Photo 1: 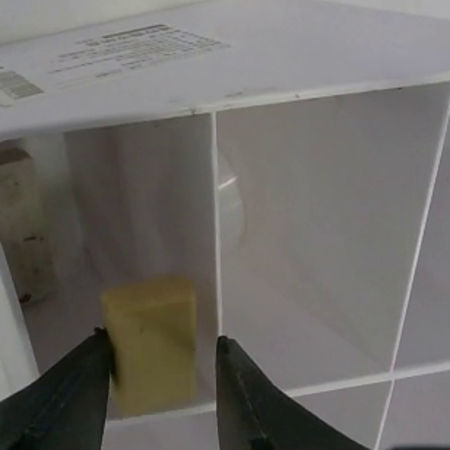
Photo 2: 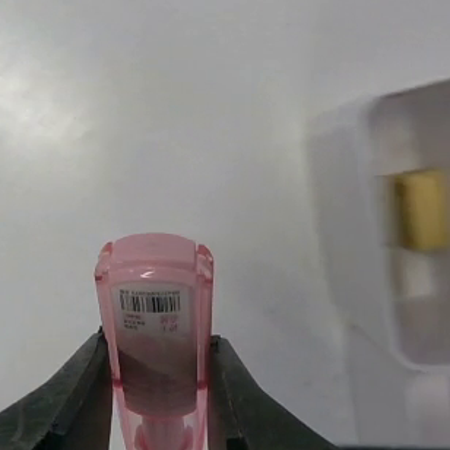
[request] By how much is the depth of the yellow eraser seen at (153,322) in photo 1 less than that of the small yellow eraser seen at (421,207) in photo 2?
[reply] 90 millimetres
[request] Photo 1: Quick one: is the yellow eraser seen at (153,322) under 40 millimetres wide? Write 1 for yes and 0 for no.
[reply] 1
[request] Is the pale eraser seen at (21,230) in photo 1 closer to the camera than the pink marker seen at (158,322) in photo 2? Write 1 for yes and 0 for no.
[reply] 0
